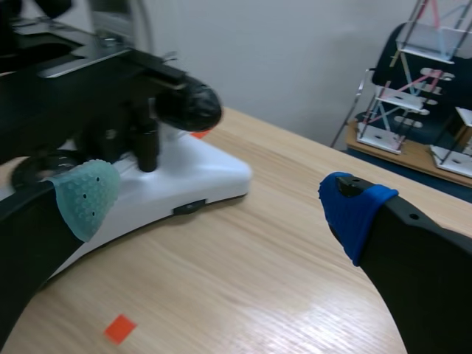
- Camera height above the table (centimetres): 27.7
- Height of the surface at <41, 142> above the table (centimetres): 17.3
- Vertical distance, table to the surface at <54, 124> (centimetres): 17.9
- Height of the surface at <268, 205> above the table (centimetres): 0.0
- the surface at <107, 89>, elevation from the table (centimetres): 18.5
